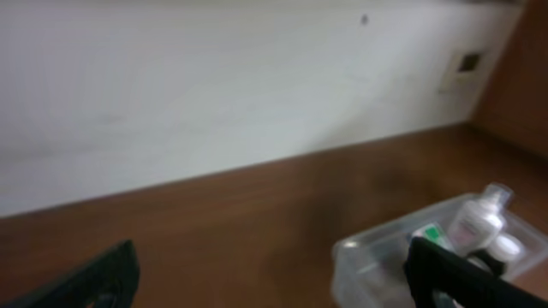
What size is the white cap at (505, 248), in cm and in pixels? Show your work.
Real size ~ 3.8 cm
Edge pixels: (498, 259), (513, 237)
Apparent size = sqrt((513 - 498)**2 + (259 - 237)**2) = 27 px
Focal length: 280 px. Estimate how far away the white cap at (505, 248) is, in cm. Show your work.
Distance from the camera = focal length * real size / apparent size = 280 * 3.8 / 27 = 39.4 cm
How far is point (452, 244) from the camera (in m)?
0.51
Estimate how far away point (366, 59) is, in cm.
65.6
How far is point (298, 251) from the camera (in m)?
0.49
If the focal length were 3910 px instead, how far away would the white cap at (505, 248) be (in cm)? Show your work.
Distance from the camera = focal length * real size / apparent size = 3910 * 3.8 / 27 = 550.3 cm
